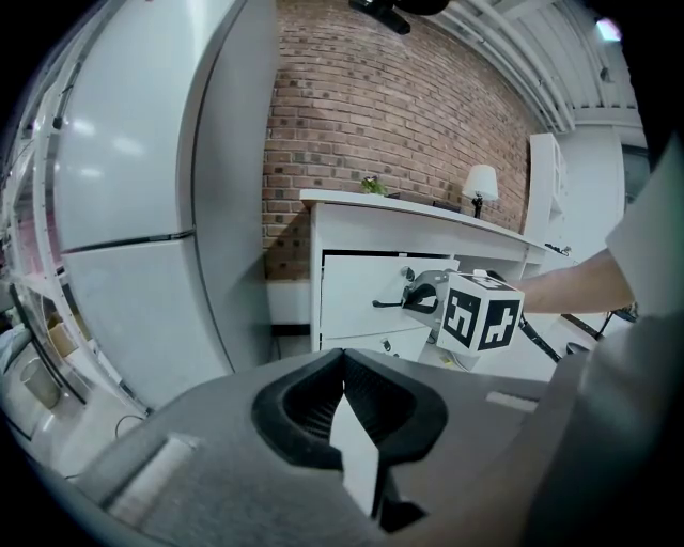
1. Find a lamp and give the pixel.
(480, 184)
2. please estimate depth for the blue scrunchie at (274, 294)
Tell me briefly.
I don't see any blue scrunchie in this image.
